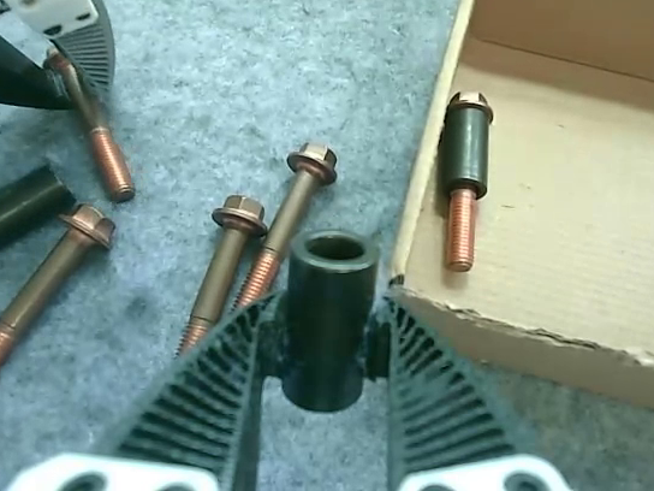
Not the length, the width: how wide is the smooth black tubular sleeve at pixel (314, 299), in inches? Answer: 0.6 inches wide.
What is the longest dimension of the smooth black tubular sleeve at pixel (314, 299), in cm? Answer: About 3.6 centimeters.
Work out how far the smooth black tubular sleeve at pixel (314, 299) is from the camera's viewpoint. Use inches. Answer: Maybe 4.1 inches.
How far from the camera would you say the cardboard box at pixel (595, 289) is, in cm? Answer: 20.3 centimeters.
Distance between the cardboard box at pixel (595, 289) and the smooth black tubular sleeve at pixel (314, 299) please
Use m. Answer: They're about 0.140 meters apart.
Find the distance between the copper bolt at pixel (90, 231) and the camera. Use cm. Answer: 18.7 centimeters from the camera.
